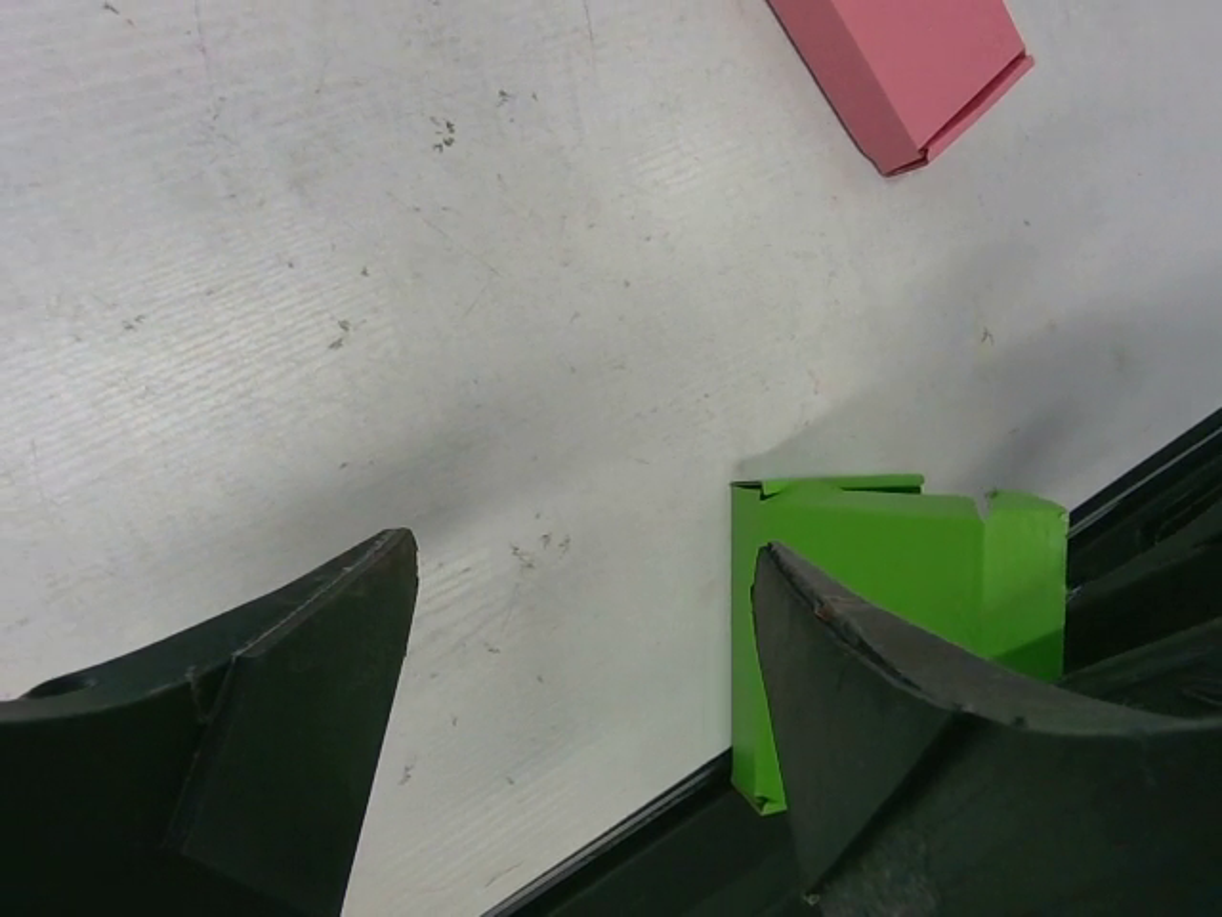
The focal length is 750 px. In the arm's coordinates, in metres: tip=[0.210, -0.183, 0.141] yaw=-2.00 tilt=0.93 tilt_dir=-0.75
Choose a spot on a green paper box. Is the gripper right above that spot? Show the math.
Green paper box: at (965, 574)
Spot straight below the gripper: (458, 506)
Offset right in the image ≈ 0.140 m
Offset up in the image ≈ -0.017 m
Image right, in the arm's axes = (cos(yaw), sin(yaw)) = (cos(-2.00), sin(-2.00)) = (-0.416, -0.909)
Image up, in the arm's axes = (-sin(yaw), cos(yaw)) = (0.909, -0.416)
Move = offset right × image right + offset up × image up = 0.140 × (-0.416, -0.909) + (-0.017) × (0.909, -0.416) = (-0.074, -0.120) m
New position = tip + move = (0.210, -0.183) + (-0.074, -0.120) = (0.136, -0.303) m
Length of the move = √((-0.074)² + (-0.120)²) = 0.141 m
Lined up (within 0.02 m)? 0.141 ≥ 0.02, so no
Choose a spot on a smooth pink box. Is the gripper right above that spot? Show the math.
Smooth pink box: at (909, 71)
Spot straight below the gripper: (458, 506)
Offset right in the image ≈ 0.175 m
Offset up in the image ≈ 0.173 m
Image right, in the arm's axes = (cos(yaw), sin(yaw)) = (cos(-2.00), sin(-2.00)) = (-0.416, -0.909)
Image up, in the arm's axes = (-sin(yaw), cos(yaw)) = (0.909, -0.416)
Move = offset right × image right + offset up × image up = 0.175 × (-0.416, -0.909) + 0.173 × (0.909, -0.416) = (0.084, -0.231) m
New position = tip + move = (0.210, -0.183) + (0.084, -0.231) = (0.294, -0.414) m
Length of the move = √(0.084² + (-0.231)²) = 0.246 m
Lined up (within 0.02 m)? 0.246 ≥ 0.02, so no
